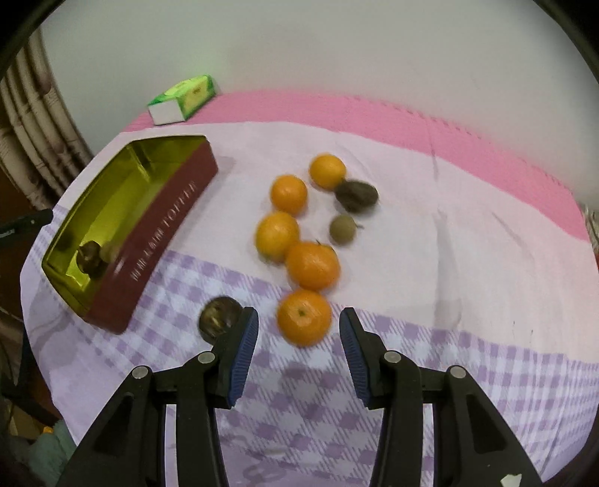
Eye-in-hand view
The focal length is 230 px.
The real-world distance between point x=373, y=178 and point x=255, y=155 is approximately fifteen centimetres.
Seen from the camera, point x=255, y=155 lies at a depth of twenty-eight centimetres.
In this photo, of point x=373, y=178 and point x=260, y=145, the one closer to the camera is point x=373, y=178.
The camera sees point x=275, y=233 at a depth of seventeen centimetres.
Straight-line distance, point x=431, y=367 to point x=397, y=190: eighteen centimetres.
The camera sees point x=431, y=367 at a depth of fourteen centimetres.
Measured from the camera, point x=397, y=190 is twenty-four centimetres away.
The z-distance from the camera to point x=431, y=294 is seventeen centimetres.
